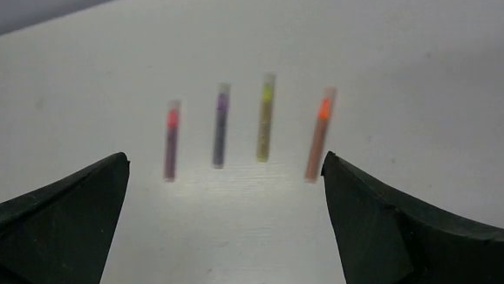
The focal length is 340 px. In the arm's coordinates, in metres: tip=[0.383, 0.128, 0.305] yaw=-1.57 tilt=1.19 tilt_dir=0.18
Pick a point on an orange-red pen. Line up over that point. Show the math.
Orange-red pen: pixel (313, 164)
Where the gripper would land: (333, 197)
Error right in the image ≈ -0.022 m
Error up in the image ≈ 0.040 m
Image right, in the arm's axes = (cos(yaw), sin(yaw)) = (cos(-1.57), sin(-1.57)) = (0.001, -1.000)
Image up, in the arm's axes = (-sin(yaw), cos(yaw)) = (1.000, 0.001)
Move = error right × image right + error up × image up = -0.022 × (0.001, -1.000) + 0.040 × (1.000, 0.001) = (0.040, 0.022) m
New position = tip + move = (0.383, 0.128) + (0.040, 0.022) = (0.423, 0.150) m
Distance to move = √(0.040² + 0.022²) = 0.046 m
Already lined up (within 0.02 m)? 0.046 ≥ 0.02, so no
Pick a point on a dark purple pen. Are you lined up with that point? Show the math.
Dark purple pen: pixel (222, 107)
Where the gripper would land: (333, 197)
Error right in the image ≈ -0.144 m
Error up in the image ≈ 0.126 m
Image right, in the arm's axes = (cos(yaw), sin(yaw)) = (cos(-1.57), sin(-1.57)) = (0.001, -1.000)
Image up, in the arm's axes = (-sin(yaw), cos(yaw)) = (1.000, 0.001)
Move = error right × image right + error up × image up = -0.144 × (0.001, -1.000) + 0.126 × (1.000, 0.001) = (0.126, 0.144) m
New position = tip + move = (0.383, 0.128) + (0.126, 0.144) = (0.509, 0.272) m
Distance to move = √(0.126² + 0.144²) = 0.191 m
Lined up (within 0.02 m)? 0.191 ≥ 0.02, so no
